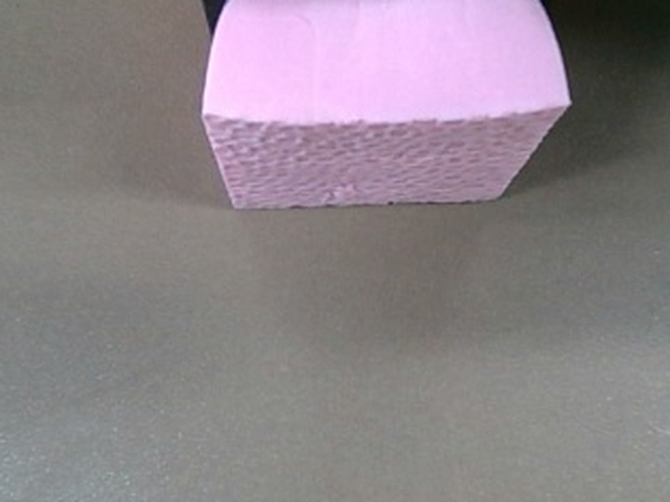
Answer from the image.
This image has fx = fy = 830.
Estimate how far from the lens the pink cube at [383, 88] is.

13.1 cm.

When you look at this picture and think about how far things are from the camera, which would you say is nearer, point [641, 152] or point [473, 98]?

Point [473, 98].

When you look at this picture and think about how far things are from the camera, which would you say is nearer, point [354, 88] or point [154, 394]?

Point [354, 88].

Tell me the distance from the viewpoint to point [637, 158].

19.3 cm.

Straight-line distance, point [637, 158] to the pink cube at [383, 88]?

8.8 cm.

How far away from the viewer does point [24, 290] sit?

18.5 cm.

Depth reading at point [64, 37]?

19.6 cm.

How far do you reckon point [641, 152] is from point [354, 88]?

9.2 cm.

